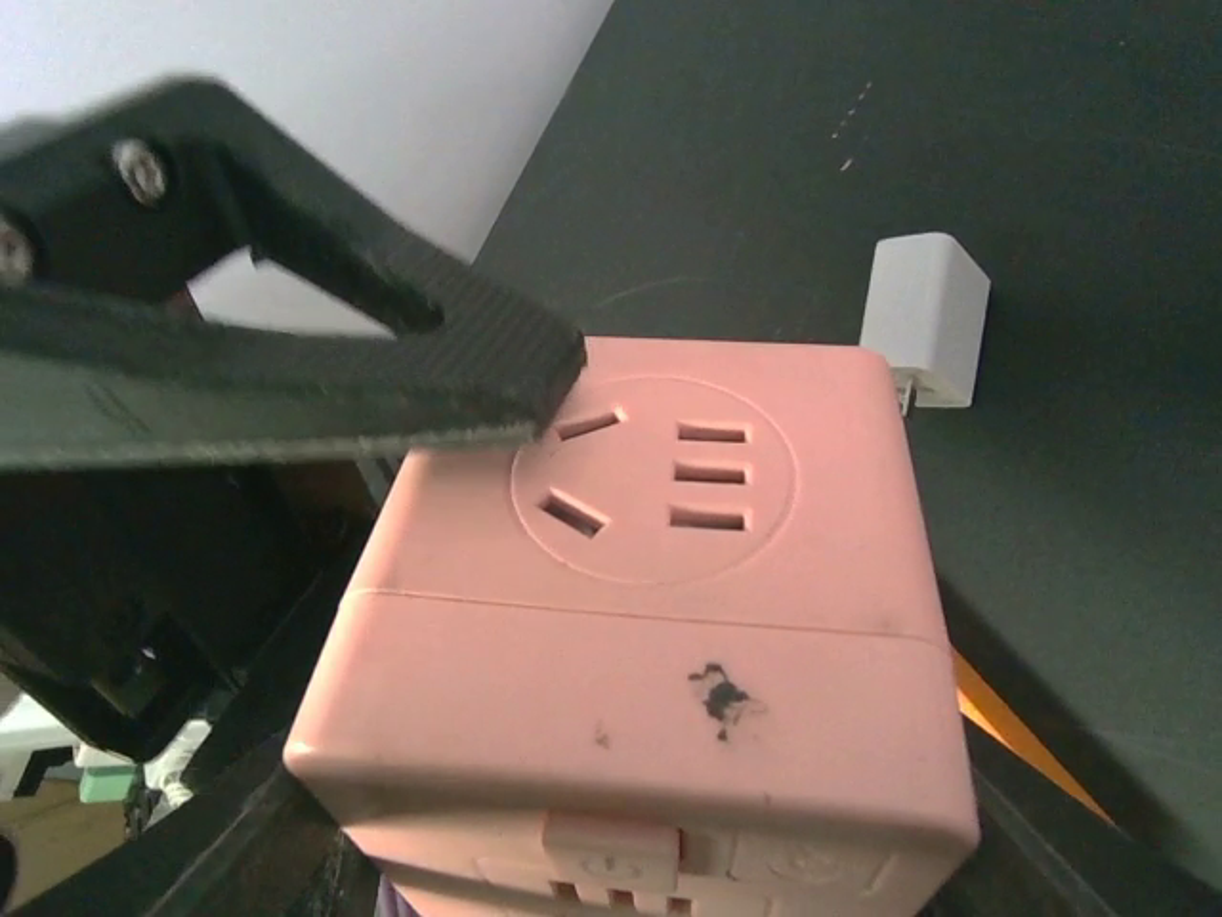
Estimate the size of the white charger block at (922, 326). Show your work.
Actual span: about 6.6 cm
Opposite edges: (910, 408), (938, 233)
Apparent span = sqrt((938 - 910)^2 + (408 - 233)^2) = 177 px
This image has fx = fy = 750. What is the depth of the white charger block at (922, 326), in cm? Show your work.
Depth = focal length * actual span / apparent span = 750 * 6.6 / 177 = 28.0 cm
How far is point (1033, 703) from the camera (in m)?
0.087
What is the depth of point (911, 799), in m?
0.064
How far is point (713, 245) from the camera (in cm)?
40.6
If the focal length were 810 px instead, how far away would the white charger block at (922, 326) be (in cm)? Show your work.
Depth = focal length * actual span / apparent span = 810 * 6.6 / 177 = 30.2 cm
